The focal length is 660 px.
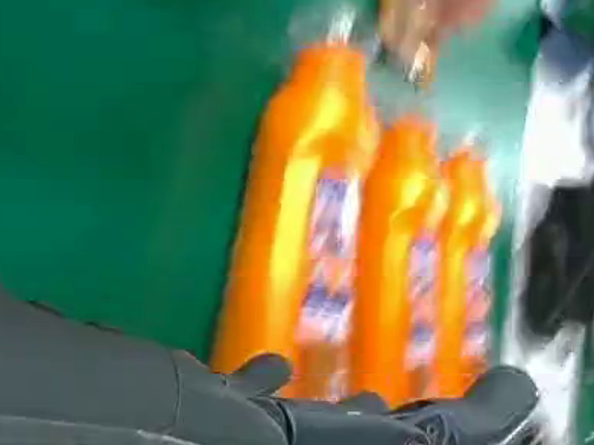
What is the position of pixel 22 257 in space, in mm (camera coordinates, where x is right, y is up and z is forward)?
(-122, -16, 310)

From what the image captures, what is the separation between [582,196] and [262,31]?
0.794 m

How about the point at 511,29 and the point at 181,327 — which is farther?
the point at 511,29

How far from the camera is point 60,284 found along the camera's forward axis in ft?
1.072

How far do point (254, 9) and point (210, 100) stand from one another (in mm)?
74

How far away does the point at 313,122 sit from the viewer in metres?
0.400

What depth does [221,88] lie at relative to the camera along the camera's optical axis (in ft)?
1.343

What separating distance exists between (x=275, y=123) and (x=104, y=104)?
10.5 cm

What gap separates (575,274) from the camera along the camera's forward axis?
2.983 feet

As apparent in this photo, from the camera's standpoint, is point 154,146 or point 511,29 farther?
point 511,29

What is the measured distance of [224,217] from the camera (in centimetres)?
41.7

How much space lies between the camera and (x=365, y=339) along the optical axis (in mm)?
485

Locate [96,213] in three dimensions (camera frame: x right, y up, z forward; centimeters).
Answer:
(-9.8, 0.4, 34.1)

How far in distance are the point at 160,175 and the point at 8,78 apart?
96 mm

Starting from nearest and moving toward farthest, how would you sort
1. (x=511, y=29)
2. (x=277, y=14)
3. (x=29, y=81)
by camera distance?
1. (x=29, y=81)
2. (x=277, y=14)
3. (x=511, y=29)

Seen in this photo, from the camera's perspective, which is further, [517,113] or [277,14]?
[517,113]

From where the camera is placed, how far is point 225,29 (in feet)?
1.345

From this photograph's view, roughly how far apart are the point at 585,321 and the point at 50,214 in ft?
2.869

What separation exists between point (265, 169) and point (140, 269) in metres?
0.093

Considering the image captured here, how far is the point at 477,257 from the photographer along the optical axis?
2.012 ft

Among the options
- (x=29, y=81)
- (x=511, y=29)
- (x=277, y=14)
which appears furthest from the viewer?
(x=511, y=29)

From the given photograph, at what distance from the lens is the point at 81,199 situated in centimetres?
33.3

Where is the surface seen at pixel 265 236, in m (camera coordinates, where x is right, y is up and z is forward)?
(-0.017, -0.008, 0.388)
